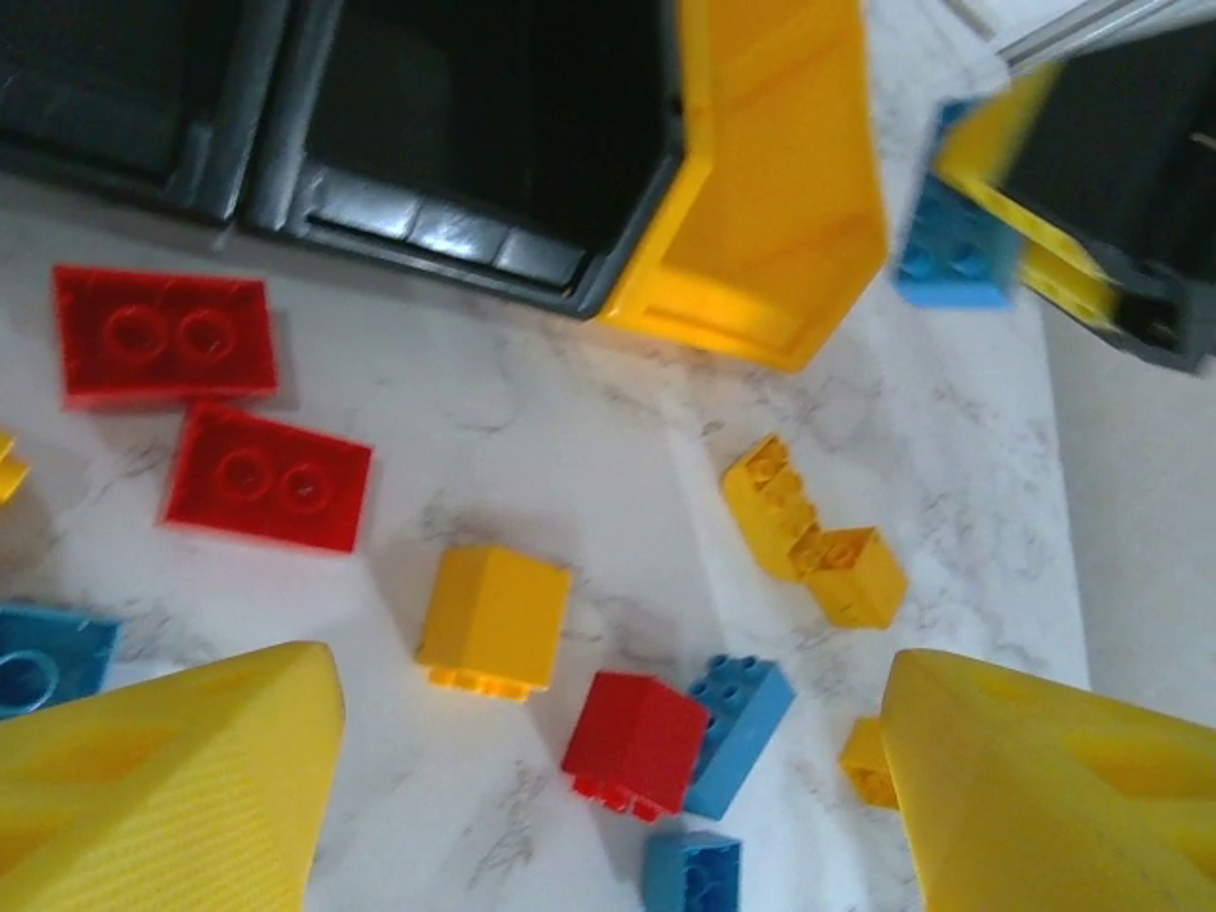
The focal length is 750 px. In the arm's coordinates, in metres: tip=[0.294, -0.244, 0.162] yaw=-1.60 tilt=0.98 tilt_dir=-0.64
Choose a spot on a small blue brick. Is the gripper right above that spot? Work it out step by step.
Small blue brick: at (690, 874)
Where the gripper would land: (263, 647)
Offset right in the picture ≈ 0.160 m
Offset up in the picture ≈ -0.084 m
Picture right, in the arm's axes = (cos(yaw), sin(yaw)) = (cos(-1.60), sin(-1.60)) = (-0.029, -1.000)
Picture up, in the arm's axes = (-sin(yaw), cos(yaw)) = (1.000, -0.029)
Move = offset right × picture right + offset up × picture up = 0.160 × (-0.029, -1.000) + (-0.084) × (1.000, -0.029) = (-0.089, -0.158) m
Target = tip + move = (0.294, -0.244) + (-0.089, -0.158) = (0.205, -0.402) m
Distance to move = √((-0.089)² + (-0.158)²) = 0.181 m
Lined up (within 0.02 m)? 0.181 ≥ 0.02, so no
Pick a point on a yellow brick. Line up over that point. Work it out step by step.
Yellow brick: at (491, 635)
Where the gripper would land: (263, 647)
Offset right in the picture ≈ 0.055 m
Offset up in the picture ≈ 0.004 m
Picture right, in the arm's axes = (cos(yaw), sin(yaw)) = (cos(-1.60), sin(-1.60)) = (-0.029, -1.000)
Picture up, in the arm's axes = (-sin(yaw), cos(yaw)) = (1.000, -0.029)
Move = offset right × picture right + offset up × picture up = 0.055 × (-0.029, -1.000) + 0.004 × (1.000, -0.029) = (0.002, -0.055) m
Target = tip + move = (0.294, -0.244) + (0.002, -0.055) = (0.296, -0.299) m
Distance to move = √(0.002² + (-0.055)²) = 0.055 m
Lined up already (within 0.02 m)? 0.055 ≥ 0.02, so no
